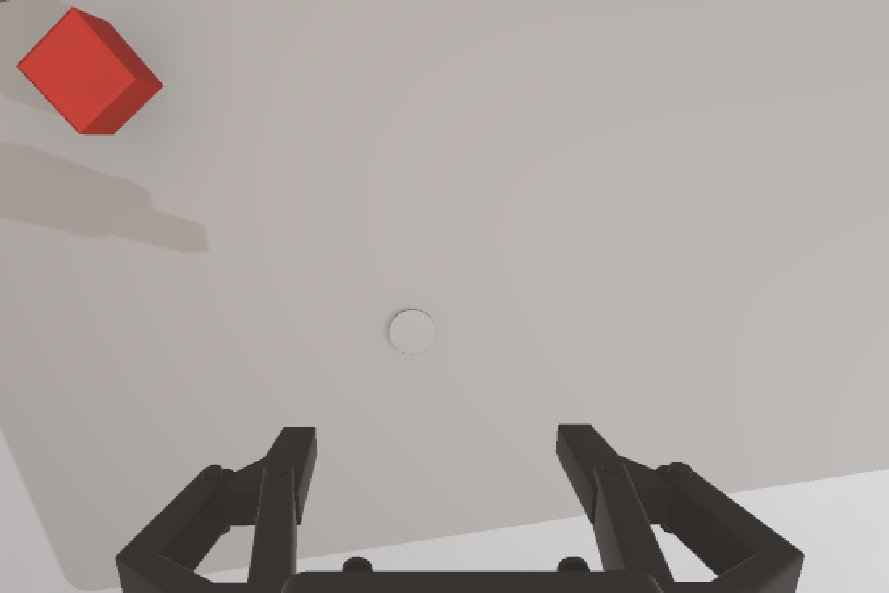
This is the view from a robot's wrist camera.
sideways alignment to the cube located at (89,73) - left by 11.7 centimeters
sideways alignment to pixel (33,259) - left by 16.8 centimeters
sideways alignment to pixel (687,320) - right by 11.9 centimeters
the cube located at (89,73) depth estimate - 19.3 centimeters
